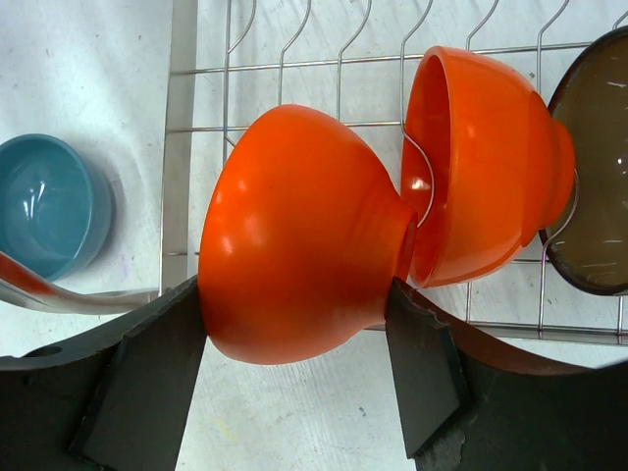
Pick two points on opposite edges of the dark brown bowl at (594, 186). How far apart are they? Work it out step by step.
Real span ≈ 11.1 cm
Edge pixels: (587, 48), (587, 291)
Apparent span = 291 - 48 = 243 px
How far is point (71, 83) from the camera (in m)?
0.34
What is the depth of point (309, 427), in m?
0.28
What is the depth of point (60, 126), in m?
0.34
